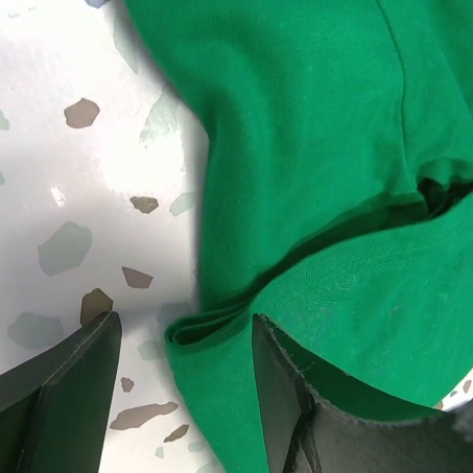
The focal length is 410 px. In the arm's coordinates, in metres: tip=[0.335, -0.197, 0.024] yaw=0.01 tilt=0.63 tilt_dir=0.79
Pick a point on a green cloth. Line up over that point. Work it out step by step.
Green cloth: at (361, 120)
Spot straight below the gripper: (167, 301)
Offset right in the image ~ 0.072 m
Offset up in the image ~ 0.067 m
Image right, in the arm's axes = (cos(yaw), sin(yaw)) = (cos(0.01), sin(0.01)) = (1.000, 0.010)
Image up, in the arm's axes = (-sin(yaw), cos(yaw)) = (-0.010, 1.000)
Move = offset right * image right + offset up * image up = 0.072 * (1.000, 0.010) + 0.067 * (-0.010, 1.000) = (0.071, 0.068) m
New position = tip + move = (0.335, -0.197) + (0.071, 0.068) = (0.406, -0.129) m
Length of the move = sqrt(0.071**2 + 0.068**2) = 0.098 m
Lined up before moving (within 0.02 m)? 0.098 >= 0.02, so no
